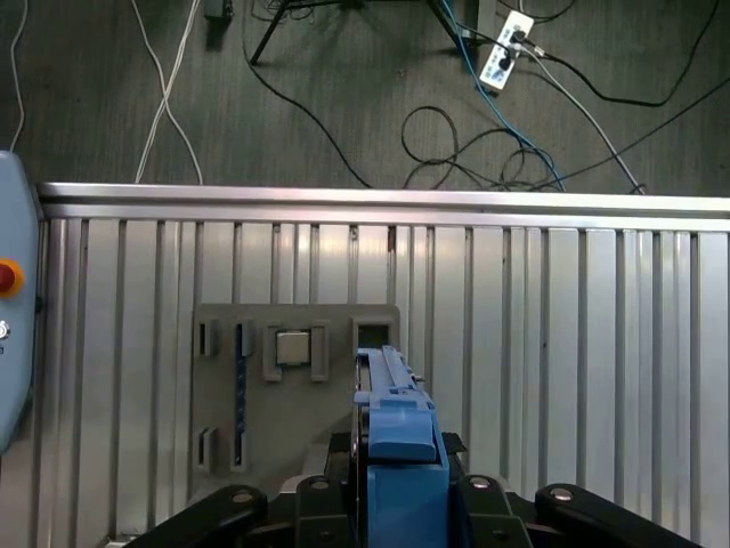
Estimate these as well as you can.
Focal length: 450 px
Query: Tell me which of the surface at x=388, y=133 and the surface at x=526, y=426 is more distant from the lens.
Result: the surface at x=388, y=133
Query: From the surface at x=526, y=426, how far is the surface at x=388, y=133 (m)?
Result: roughly 1.04 meters
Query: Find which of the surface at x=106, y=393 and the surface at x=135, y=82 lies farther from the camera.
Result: the surface at x=135, y=82
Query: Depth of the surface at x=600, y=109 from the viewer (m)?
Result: roughly 1.34 meters
